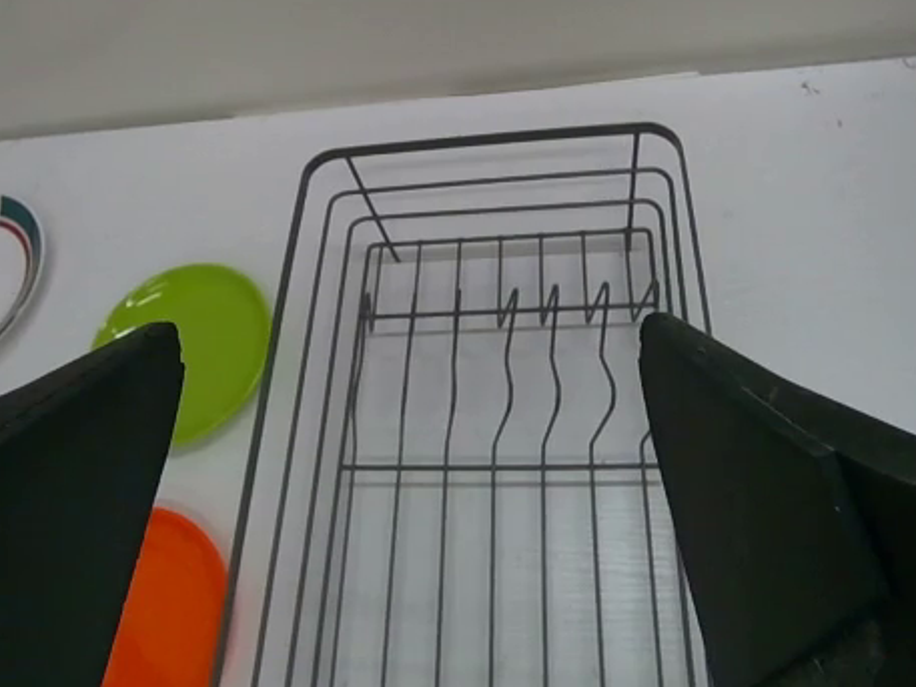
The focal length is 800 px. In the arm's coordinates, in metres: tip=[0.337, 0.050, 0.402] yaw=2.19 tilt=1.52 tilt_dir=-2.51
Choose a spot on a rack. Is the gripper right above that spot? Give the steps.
Rack: pixel (458, 535)
Where the gripper would land: (569, 659)
Gap right in the picture ≈ -0.062 m
Gap up in the picture ≈ 0.072 m
Picture right, in the arm's axes = (cos(yaw), sin(yaw)) = (cos(2.19), sin(2.19)) = (-0.580, 0.814)
Picture up, in the arm's axes = (-sin(yaw), cos(yaw)) = (-0.814, -0.580)
Move = gap right × picture right + gap up × picture up = -0.062 × (-0.580, 0.814) + 0.072 × (-0.814, -0.580) = (-0.023, -0.092) m
Goal = tip + move = (0.337, 0.050) + (-0.023, -0.092) = (0.314, -0.042) m
Distance to move = √((-0.023)² + (-0.092)²) = 0.095 m
Lined up (within 0.02 m)? 0.095 ≥ 0.02, so no
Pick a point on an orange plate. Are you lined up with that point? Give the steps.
Orange plate: pixel (163, 647)
Where the gripper would land: (569, 659)
Gap right in the picture ≈ -0.249 m
Gap up in the picture ≈ 0.016 m
Picture right, in the arm's axes = (cos(yaw), sin(yaw)) = (cos(2.19), sin(2.19)) = (-0.580, 0.814)
Picture up, in the arm's axes = (-sin(yaw), cos(yaw)) = (-0.814, -0.580)
Move = gap right × picture right + gap up × picture up = -0.249 × (-0.580, 0.814) + 0.016 × (-0.814, -0.580) = (0.131, -0.212) m
Goal = tip + move = (0.337, 0.050) + (0.131, -0.212) = (0.468, -0.162) m
Distance to move = √(0.131² + (-0.212)²) = 0.249 m
Lined up (within 0.02 m)? 0.249 ≥ 0.02, so no
